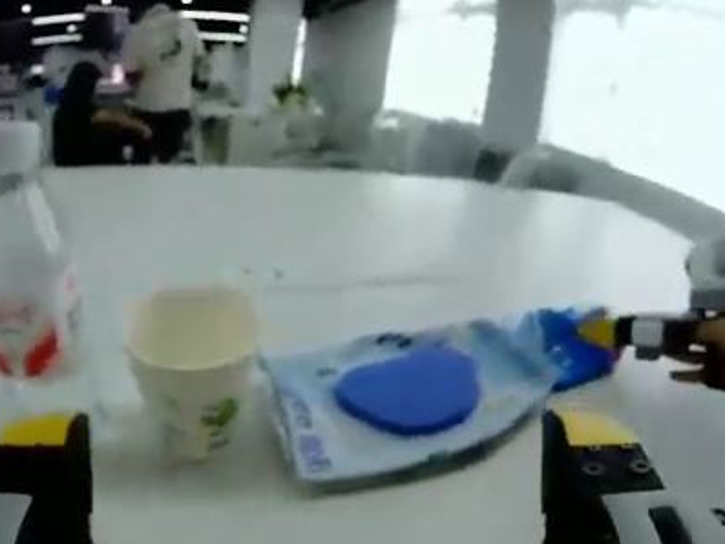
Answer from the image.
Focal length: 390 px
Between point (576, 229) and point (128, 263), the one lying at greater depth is point (576, 229).
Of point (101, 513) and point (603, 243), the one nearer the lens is point (101, 513).
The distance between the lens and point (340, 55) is 4913 millimeters.
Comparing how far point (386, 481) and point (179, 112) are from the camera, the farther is point (179, 112).
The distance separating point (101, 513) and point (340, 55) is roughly 5750 millimeters.
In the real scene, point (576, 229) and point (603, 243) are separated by 94 millimeters, point to point.
